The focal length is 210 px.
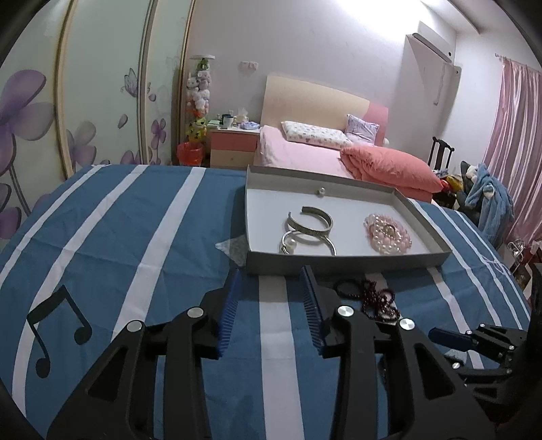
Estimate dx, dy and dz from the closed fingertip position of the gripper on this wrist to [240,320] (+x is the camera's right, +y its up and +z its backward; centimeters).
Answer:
(-2.6, -5.3, -3.4)

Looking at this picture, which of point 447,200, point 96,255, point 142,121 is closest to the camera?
point 96,255

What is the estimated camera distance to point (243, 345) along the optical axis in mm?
147

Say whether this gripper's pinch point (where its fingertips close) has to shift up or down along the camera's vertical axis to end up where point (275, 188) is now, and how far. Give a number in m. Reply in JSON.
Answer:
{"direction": "up", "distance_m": 0.089}

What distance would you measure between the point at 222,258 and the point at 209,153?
1949 mm

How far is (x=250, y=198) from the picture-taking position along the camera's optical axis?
32.3 centimetres

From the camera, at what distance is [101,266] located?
0.170 meters

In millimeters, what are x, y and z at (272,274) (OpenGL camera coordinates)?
(2, -55, -208)

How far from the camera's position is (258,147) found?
1744mm

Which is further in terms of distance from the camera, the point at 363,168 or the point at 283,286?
the point at 363,168

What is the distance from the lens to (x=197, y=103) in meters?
1.665

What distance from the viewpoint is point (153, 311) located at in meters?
0.152

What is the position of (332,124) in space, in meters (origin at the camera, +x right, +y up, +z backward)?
(0.674, 1.034, -2.035)

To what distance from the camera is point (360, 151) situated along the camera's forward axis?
1.294m

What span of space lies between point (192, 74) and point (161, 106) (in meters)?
0.480

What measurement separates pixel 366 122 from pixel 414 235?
2147mm

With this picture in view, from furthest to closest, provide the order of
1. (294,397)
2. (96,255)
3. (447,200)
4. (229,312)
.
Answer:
(447,200) → (96,255) → (294,397) → (229,312)

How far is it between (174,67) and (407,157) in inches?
82.85

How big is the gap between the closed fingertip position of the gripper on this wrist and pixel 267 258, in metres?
0.062

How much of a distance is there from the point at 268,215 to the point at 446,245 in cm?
30.3

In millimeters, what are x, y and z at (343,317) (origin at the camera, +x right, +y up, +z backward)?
(28, -37, -70)

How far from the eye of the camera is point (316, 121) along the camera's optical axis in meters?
2.009

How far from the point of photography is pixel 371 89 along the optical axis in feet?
6.097

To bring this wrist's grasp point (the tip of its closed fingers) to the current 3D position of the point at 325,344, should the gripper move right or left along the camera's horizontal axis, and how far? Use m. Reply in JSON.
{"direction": "right", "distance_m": 0.020}

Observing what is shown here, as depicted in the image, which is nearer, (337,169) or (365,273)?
(365,273)

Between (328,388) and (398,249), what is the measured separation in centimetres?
22.2

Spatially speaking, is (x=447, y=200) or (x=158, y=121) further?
(x=447, y=200)
